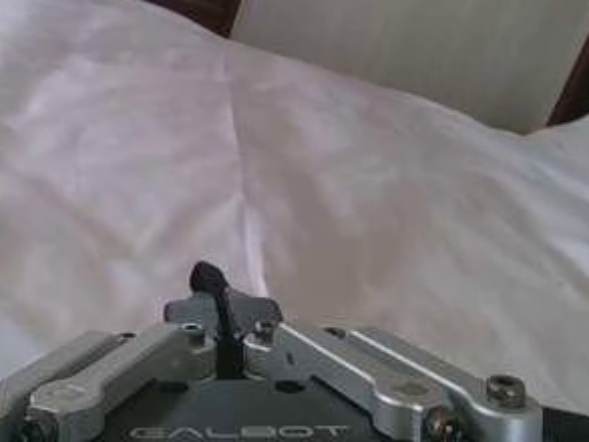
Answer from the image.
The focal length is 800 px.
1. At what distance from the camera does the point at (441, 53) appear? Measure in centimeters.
around 352.9 cm
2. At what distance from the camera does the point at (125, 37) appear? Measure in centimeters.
around 110.1 cm
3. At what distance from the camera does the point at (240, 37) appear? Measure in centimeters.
around 334.9 cm
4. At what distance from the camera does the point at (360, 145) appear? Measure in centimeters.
around 99.6 cm
